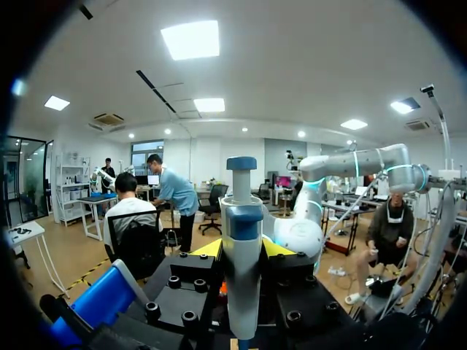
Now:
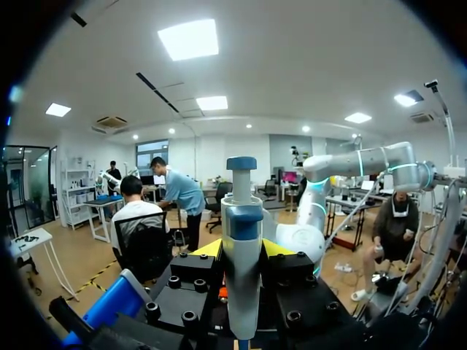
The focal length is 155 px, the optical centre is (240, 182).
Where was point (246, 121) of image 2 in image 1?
[242, 124]
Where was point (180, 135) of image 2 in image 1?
[176, 136]
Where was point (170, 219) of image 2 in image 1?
[163, 219]
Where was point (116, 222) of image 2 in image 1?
[109, 218]
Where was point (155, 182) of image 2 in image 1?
[149, 182]
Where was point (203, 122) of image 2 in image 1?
[199, 123]
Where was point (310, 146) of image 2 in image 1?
[305, 151]
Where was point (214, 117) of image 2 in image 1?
[211, 119]
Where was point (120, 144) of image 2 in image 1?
[115, 142]
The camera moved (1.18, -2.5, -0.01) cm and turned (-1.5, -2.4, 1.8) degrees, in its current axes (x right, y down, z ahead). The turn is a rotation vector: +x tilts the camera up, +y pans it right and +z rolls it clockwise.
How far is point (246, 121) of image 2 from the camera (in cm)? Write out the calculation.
In image 1: (242, 124)
Lens distortion: small
Corrected for the turn = (242, 124) rotated by (1.5, 2.4, -1.8) degrees = (247, 119)
Shift in y = 119 - 121 = -2 px, too small to triangulate
Depth: about 395.9 cm
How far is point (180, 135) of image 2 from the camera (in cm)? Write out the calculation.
In image 1: (176, 136)
Lens distortion: too large to triangulate
Depth: about 486.1 cm
